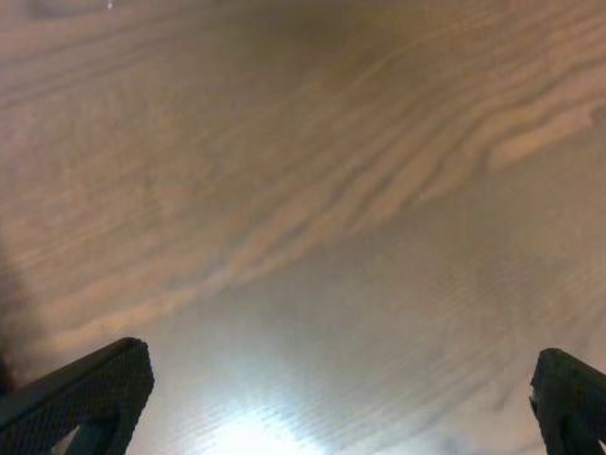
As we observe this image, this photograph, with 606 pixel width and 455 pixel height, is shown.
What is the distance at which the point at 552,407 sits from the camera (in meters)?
0.08

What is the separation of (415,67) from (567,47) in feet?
0.43

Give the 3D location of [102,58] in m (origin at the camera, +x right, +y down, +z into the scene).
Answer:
(-0.154, -0.131, 0.329)

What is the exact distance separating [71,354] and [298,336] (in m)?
0.17

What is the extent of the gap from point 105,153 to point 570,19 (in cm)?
39.4

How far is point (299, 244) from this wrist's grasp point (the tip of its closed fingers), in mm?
230

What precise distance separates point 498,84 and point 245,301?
0.27 m

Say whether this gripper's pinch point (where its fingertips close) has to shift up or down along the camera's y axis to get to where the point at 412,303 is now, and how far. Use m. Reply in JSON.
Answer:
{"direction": "down", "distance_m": 0.026}

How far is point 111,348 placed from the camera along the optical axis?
9.1 cm

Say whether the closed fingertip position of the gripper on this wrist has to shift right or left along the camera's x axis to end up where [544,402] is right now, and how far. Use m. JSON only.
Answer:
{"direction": "right", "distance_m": 0.046}

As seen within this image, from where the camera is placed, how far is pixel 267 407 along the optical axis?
0.32 metres

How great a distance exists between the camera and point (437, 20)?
0.33 meters

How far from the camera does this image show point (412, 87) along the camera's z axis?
1.064 ft

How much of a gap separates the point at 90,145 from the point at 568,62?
392 millimetres

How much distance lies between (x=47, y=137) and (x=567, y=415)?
36.8cm

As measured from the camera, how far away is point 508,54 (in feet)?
1.06

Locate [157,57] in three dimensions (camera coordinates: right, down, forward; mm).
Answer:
(-113, -133, 329)

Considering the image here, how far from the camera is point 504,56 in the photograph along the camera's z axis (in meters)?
0.32

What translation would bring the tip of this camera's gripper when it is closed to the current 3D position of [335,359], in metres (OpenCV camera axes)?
(0.018, 0.069, 0.226)

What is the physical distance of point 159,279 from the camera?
1.065 feet

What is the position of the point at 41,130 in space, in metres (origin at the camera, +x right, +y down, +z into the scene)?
(-0.199, -0.074, 0.329)

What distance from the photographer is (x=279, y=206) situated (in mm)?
324
